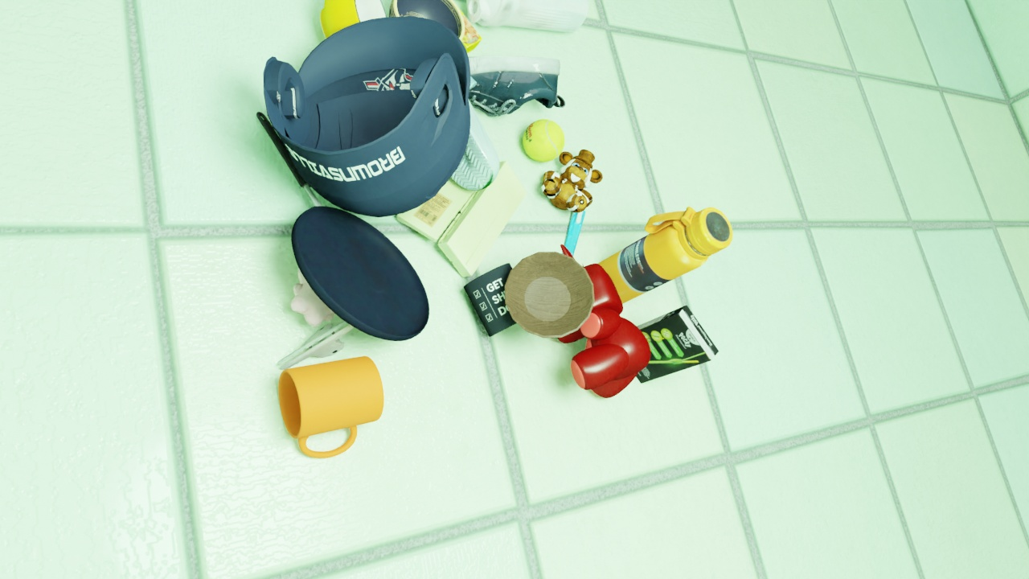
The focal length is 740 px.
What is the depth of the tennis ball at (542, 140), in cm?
114.4
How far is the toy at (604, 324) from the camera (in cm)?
104.5
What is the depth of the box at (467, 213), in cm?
104.7
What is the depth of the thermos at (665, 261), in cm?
106.9
